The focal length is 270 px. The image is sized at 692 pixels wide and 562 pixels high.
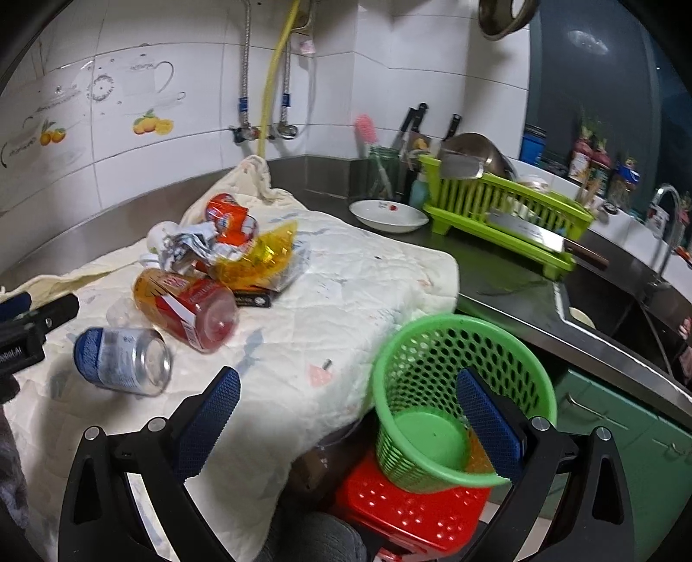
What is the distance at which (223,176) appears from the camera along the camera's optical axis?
22.35 inches

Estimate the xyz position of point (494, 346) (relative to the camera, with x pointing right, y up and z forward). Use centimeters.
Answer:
(24.6, -8.5, 38.3)

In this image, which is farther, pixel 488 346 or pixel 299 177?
pixel 299 177

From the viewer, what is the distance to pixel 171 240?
24.8 centimetres

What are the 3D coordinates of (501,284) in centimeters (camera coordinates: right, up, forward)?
(29.4, 1.8, 43.9)

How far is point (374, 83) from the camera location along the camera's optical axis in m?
0.659

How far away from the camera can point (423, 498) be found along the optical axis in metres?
0.362

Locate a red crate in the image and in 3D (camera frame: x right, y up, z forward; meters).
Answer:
(411, 513), at (0.118, -0.388, 0.340)

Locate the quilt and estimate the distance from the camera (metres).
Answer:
[346,280], 0.391 metres

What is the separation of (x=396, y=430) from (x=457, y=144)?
23.82 inches

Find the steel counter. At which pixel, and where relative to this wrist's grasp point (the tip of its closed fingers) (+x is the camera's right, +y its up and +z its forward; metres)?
(518, 298), offset (0.311, 0.028, 0.276)

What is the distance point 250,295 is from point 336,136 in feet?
2.059

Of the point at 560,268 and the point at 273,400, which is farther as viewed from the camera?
the point at 560,268

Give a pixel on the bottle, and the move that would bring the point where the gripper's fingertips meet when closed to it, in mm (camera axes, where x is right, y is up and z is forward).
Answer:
[185, 306], offset (-156, 25, 98)

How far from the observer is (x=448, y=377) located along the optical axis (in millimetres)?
457

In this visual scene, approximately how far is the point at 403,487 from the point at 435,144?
36.71 inches

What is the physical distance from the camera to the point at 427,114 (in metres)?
0.707

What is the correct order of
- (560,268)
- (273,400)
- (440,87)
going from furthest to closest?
(440,87)
(560,268)
(273,400)

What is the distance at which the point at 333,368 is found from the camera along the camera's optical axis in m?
0.266

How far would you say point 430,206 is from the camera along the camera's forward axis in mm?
573

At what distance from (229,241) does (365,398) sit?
0.868 feet
